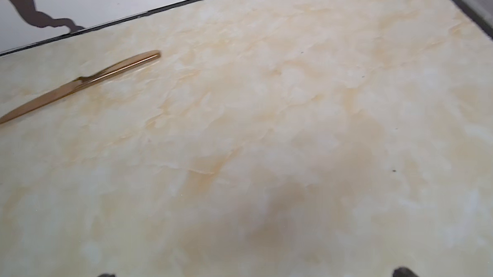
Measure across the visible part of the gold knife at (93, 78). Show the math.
Real size ≈ 20.8 cm
Opposite edges: (0, 117), (160, 51)
Apparent size = √((160 - 0)² + (117 - 51)²) = 173 px
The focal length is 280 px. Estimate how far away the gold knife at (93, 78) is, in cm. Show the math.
Depth = focal length × real size / apparent size = 280 × 20.8 / 173 = 33.7 cm
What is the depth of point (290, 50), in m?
0.335
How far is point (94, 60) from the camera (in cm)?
38.0
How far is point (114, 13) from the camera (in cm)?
45.4
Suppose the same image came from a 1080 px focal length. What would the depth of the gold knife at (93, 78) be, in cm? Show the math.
Depth = focal length × real size / apparent size = 1080 × 20.8 / 173 = 129.8 cm
